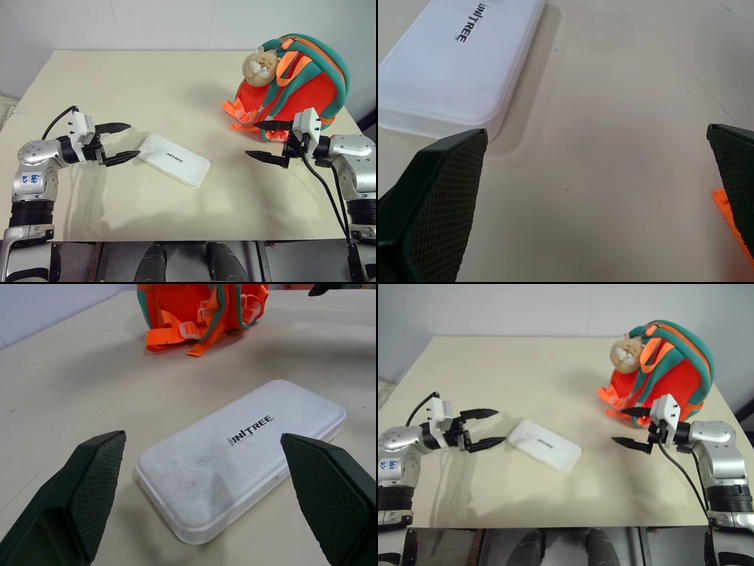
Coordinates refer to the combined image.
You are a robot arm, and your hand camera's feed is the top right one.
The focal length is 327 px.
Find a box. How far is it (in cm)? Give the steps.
Pixel: (464, 47)
Endpoints: (405, 31), (520, 73)
Size in pixels = √((520 - 405)² + (73 - 31)²) = 122 px
Real size ≈ 8.0 cm
Distance from the camera = focal length × real size / size in pixels = 327 × 8.0 / 122 = 21.4 cm
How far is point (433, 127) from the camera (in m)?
0.187
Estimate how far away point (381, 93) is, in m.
0.181
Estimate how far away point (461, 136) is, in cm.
9.0
